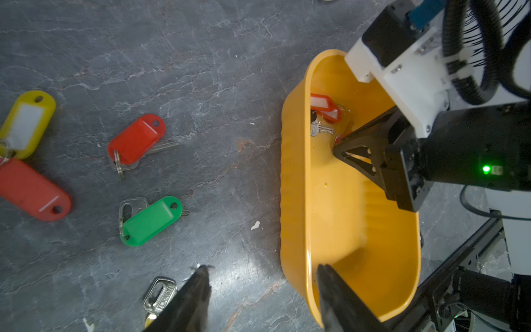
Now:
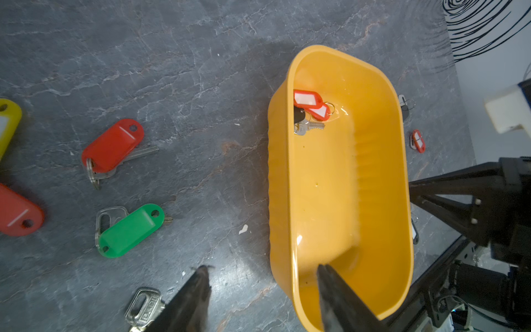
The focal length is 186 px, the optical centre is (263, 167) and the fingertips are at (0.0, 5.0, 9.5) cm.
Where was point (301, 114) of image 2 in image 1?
[313, 116]
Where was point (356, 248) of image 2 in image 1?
[363, 249]
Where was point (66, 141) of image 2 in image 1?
[94, 133]
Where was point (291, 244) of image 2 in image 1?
[306, 240]
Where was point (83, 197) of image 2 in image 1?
[107, 187]
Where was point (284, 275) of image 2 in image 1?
[296, 270]
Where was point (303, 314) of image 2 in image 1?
[315, 309]
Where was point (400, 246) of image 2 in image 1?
[407, 248]
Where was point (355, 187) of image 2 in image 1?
[362, 189]
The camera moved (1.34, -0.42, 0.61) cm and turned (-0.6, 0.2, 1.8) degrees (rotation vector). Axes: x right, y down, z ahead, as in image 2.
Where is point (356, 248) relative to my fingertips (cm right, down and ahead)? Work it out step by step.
Same point in image 1: (363, 249)
Lens distortion: small
With the camera's turn undone = (363, 249) rotated by (0.6, -0.2, -1.8) degrees = (364, 243)
Parallax in x = 364 - 356 = 8 px, too small to triangulate
Depth by eye ≈ 25.3 cm
Right of the camera ≈ 12.6 cm
Down from the camera ≈ 10.3 cm
From the fingertips = (right, down, depth) - fingertips = (12.6, 10.3, 25.3) - (0.0, 5.0, 9.5) = (12.6, 5.3, 15.8) cm
Is that point where the fingertips would close? no
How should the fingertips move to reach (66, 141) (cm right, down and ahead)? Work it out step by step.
Same point in image 1: (94, 133)
Lens distortion: small
With the camera's turn undone = (94, 133) rotated by (0.6, -0.2, -1.8) degrees = (91, 136)
Parallax in x = 91 - 66 = 25 px
Pixels from centre = 91 - 263 = -172 px
Depth = (focal length · move right - pixels from centre · move ahead) / parallax = (186 · 1.34 - (-172) · 0.61) / 25 = (249.24 - (-104.92)) / 25 = 354.16 / 25 = 14.2 cm
Right of the camera = (x - centre x) · depth / focal length = (66 - 263) · 14.2 / 186 = -15.0 cm
Down from the camera = (y - centre y) · depth / focal length = (141 - 167) · 14.2 / 186 = -2.0 cm
From the fingertips = (right, down, depth) - fingertips = (-15.0, -2.0, 14.2) - (0.0, 5.0, 9.5) = (-15.0, -7.0, 4.7) cm
Is that point where the fingertips would close? no
